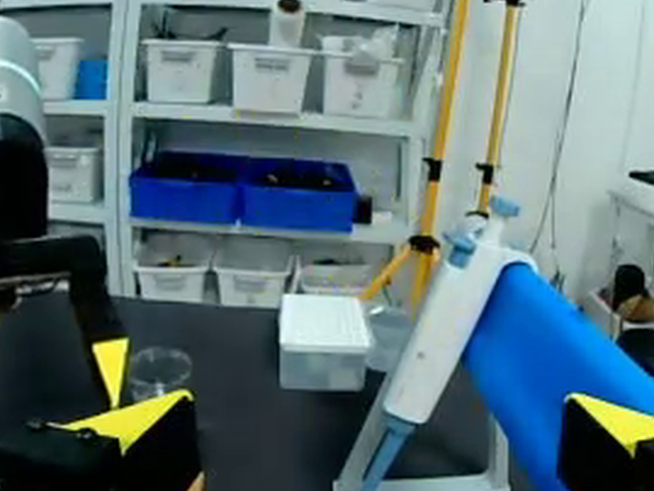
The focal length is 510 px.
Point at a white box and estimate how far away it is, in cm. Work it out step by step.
Position in the image: (327, 339)
Edge pixels: (280, 342), (370, 342)
Apparent size = 370 - 280 = 90 px
Physical size ≈ 10.2 cm
Depth = focal length × physical size / apparent size = 510 × 10.2 / 90 = 57.8 cm
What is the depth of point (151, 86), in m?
1.71
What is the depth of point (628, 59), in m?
2.48
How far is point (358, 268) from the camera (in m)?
2.27
